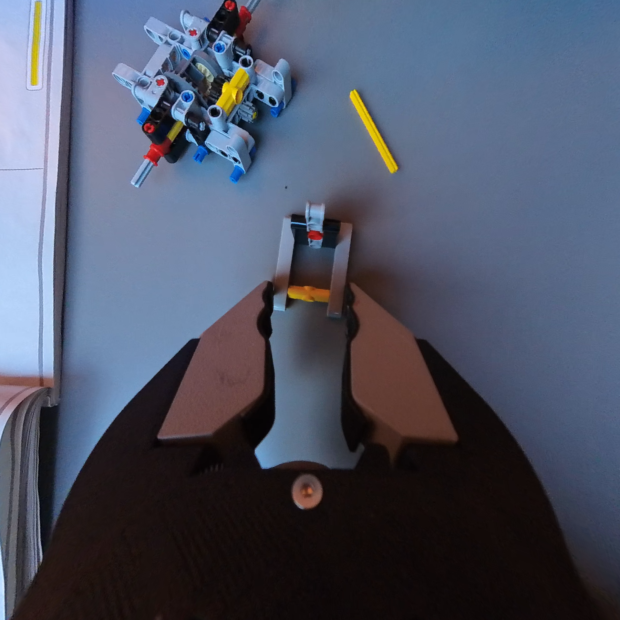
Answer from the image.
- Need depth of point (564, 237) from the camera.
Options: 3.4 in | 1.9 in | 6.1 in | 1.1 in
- 6.1 in
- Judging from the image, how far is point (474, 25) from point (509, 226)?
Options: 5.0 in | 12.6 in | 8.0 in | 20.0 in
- 5.0 in
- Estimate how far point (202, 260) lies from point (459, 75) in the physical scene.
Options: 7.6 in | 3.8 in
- 7.6 in
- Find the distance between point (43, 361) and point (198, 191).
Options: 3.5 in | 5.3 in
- 5.3 in
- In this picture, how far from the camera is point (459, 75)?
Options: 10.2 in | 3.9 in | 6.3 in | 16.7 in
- 6.3 in
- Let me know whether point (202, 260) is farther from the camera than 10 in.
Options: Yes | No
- No
